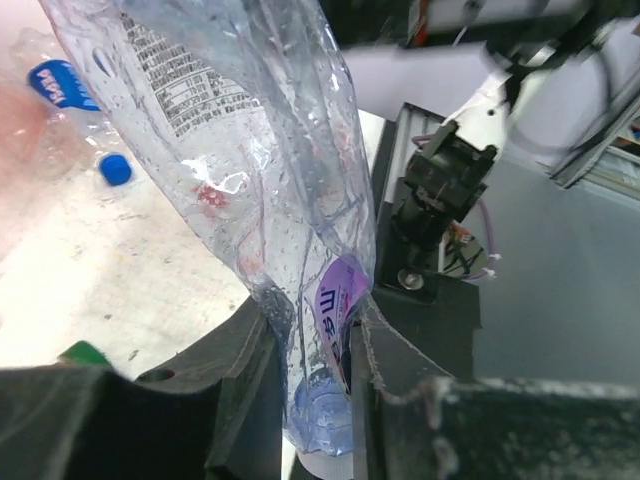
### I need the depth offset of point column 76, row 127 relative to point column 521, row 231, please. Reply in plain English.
-153 mm, approximately.

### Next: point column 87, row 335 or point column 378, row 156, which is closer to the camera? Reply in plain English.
I'd say point column 87, row 335.

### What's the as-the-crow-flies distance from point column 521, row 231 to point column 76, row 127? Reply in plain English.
581 mm

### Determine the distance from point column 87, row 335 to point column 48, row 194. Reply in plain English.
I get 173 mm.

